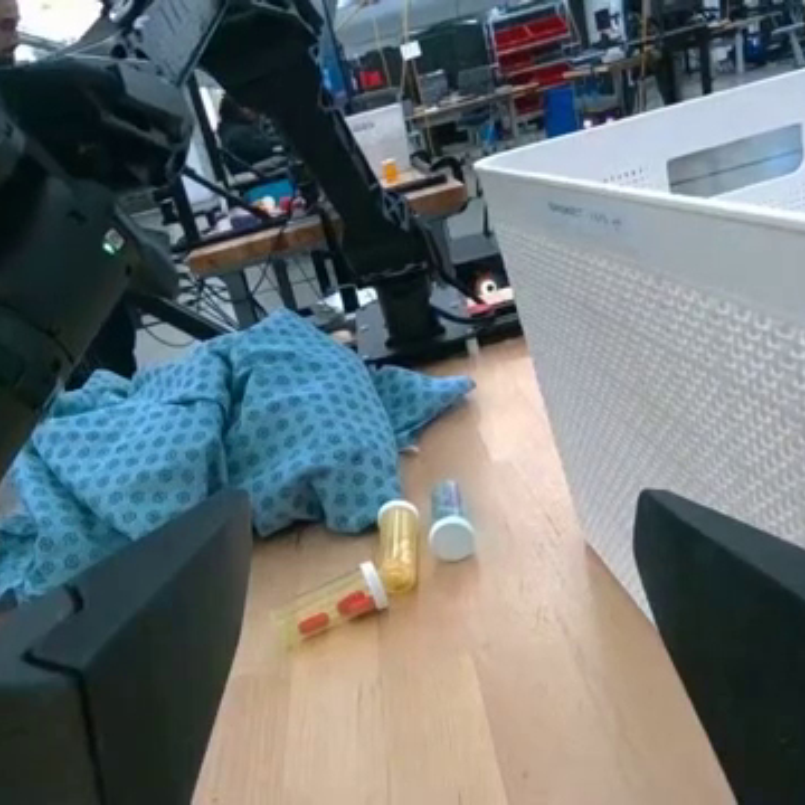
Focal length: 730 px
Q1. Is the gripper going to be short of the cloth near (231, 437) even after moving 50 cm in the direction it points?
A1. no

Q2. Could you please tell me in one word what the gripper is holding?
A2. Nothing

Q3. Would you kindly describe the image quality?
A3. Well lit but slightly soft.

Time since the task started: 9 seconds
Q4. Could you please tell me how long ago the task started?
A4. The task started 9 seconds ago.

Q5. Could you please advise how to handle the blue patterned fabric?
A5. Pinch a raised fold gently.

